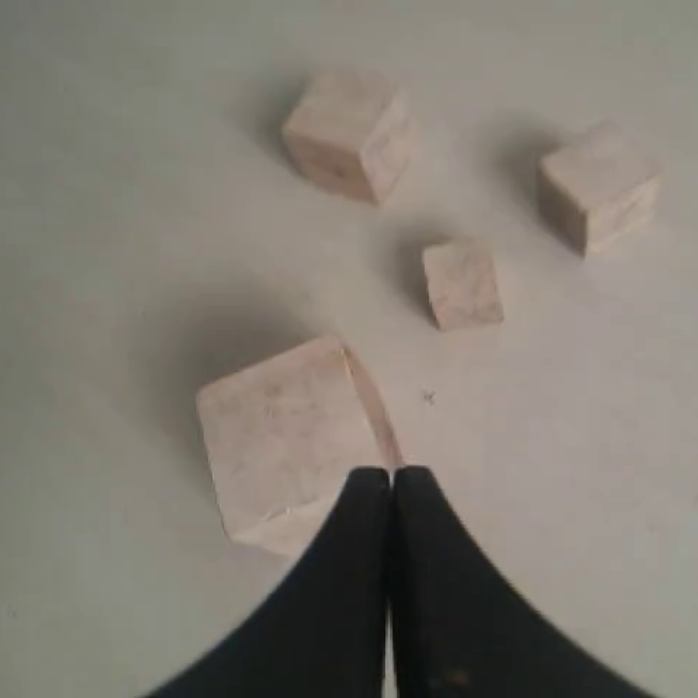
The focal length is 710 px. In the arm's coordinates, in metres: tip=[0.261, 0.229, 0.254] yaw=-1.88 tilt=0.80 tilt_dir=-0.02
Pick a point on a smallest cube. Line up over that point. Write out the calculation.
Smallest cube: at (463, 284)
Going straight down, the gripper lands at: (525, 587)
Error right in the picture ~ -0.022 m
Error up in the picture ~ 0.157 m
Picture right, in the arm's axes = (cos(yaw), sin(yaw)) = (cos(-1.88), sin(-1.88)) = (-0.304, -0.953)
Picture up, in the arm's axes = (-sin(yaw), cos(yaw)) = (0.953, -0.304)
Move = error right * picture right + error up * picture up = -0.022 * (-0.304, -0.953) + 0.157 * (0.953, -0.304) = (0.156, -0.027) m
New position = tip + move = (0.261, 0.229) + (0.156, -0.027) = (0.417, 0.202) m
Length of the move = sqrt(0.156**2 + (-0.027)**2) = 0.158 m
Lined up before moving (within 0.02 m)? 0.158 >= 0.02, so no
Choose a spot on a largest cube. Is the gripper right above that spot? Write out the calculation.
Largest cube: at (290, 458)
Going straight down, the gripper lands at: (525, 587)
Error right in the picture ~ -0.095 m
Error up in the picture ~ 0.050 m
Picture right, in the arm's axes = (cos(yaw), sin(yaw)) = (cos(-1.88), sin(-1.88)) = (-0.304, -0.953)
Picture up, in the arm's axes = (-sin(yaw), cos(yaw)) = (0.953, -0.304)
Move = error right * picture right + error up * picture up = -0.095 * (-0.304, -0.953) + 0.050 * (0.953, -0.304) = (0.077, 0.075) m
New position = tip + move = (0.261, 0.229) + (0.077, 0.075) = (0.338, 0.304) m
Length of the move = sqrt(0.077**2 + 0.075**2) = 0.107 m
Lined up (within 0.02 m)? 0.107 >= 0.02, so no
